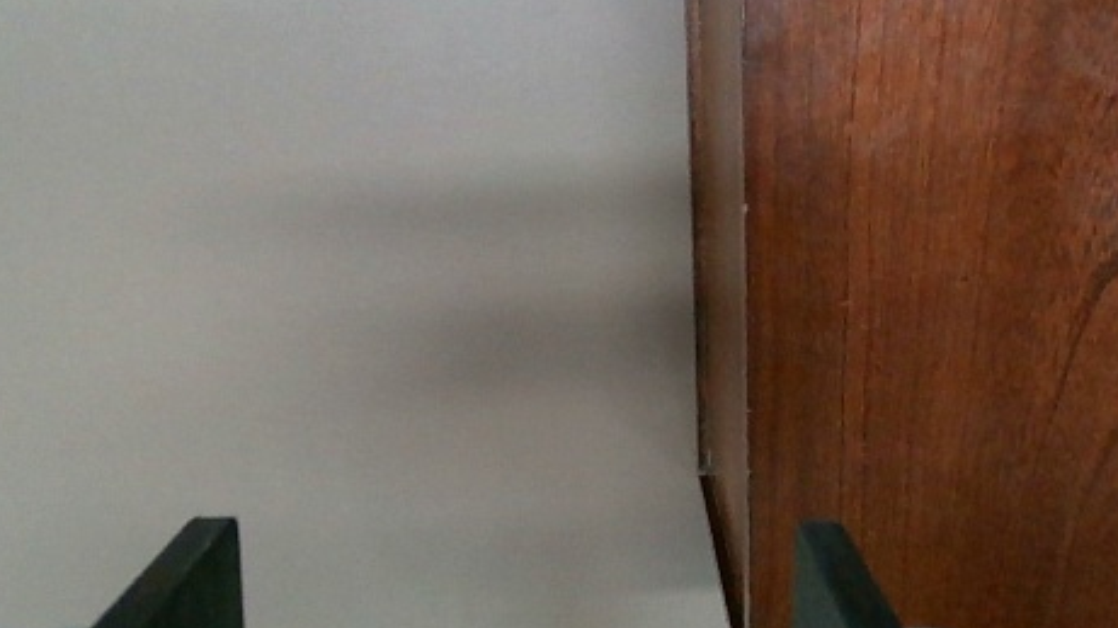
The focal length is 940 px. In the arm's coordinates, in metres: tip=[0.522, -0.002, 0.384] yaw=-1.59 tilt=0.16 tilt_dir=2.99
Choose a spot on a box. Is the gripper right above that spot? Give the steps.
Box: at (1031, 277)
Spot straight below the gripper: (573, 129)
Gap right in the image: about 0.172 m
Gap up in the image: about -0.019 m
Image right, in the arm's axes = (cos(yaw), sin(yaw)) = (cos(-1.59), sin(-1.59)) = (-0.019, -1.000)
Image up, in the arm's axes = (-sin(yaw), cos(yaw)) = (1.000, -0.019)
Move = gap right * image right + gap up * image up = 0.172 * (-0.019, -1.000) + (-0.019) * (1.000, -0.019) = (-0.022, -0.172) m
Goal = tip + move = (0.522, -0.002) + (-0.022, -0.172) = (0.500, -0.174) m
Length of the move = sqrt((-0.022)^2 + (-0.172)^2) = 0.173 m
Lined up (within 0.02 m)? 0.173 >= 0.02, so no
